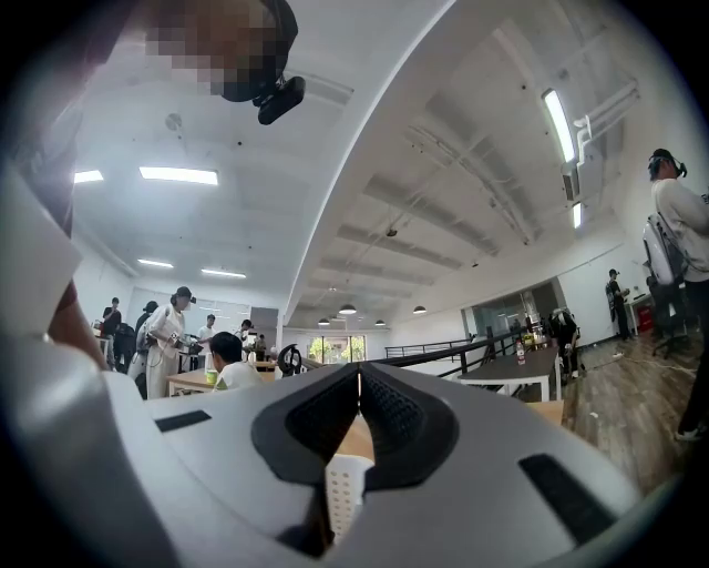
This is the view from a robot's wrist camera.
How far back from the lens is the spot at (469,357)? 4.35 meters
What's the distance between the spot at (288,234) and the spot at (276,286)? 2.21 meters
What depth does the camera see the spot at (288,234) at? 3.82 meters
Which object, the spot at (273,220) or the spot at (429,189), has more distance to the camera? the spot at (273,220)
